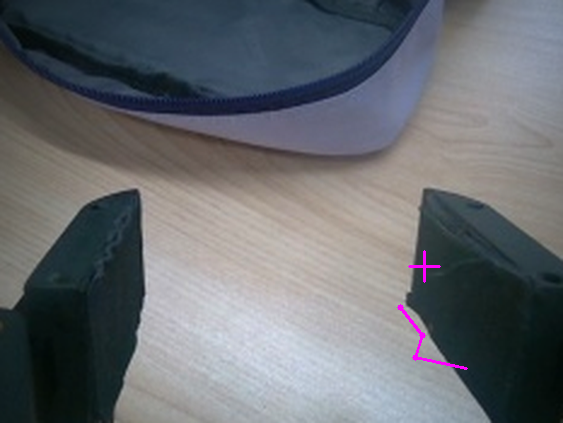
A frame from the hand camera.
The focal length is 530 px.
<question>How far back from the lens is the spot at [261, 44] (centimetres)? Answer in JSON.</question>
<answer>{"result_cm": 23.8}</answer>
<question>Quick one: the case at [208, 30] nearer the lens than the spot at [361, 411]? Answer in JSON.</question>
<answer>{"result": false}</answer>
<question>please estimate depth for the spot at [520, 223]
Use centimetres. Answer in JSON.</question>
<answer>{"result_cm": 19.5}</answer>
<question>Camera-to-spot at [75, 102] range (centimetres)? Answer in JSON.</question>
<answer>{"result_cm": 23.0}</answer>
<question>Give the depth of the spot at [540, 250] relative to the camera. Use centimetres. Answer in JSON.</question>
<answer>{"result_cm": 8.2}</answer>
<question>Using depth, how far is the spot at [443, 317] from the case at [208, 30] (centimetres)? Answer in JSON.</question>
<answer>{"result_cm": 19.3}</answer>
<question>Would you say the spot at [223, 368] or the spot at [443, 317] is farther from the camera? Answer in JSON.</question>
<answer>{"result": "spot at [223, 368]"}</answer>
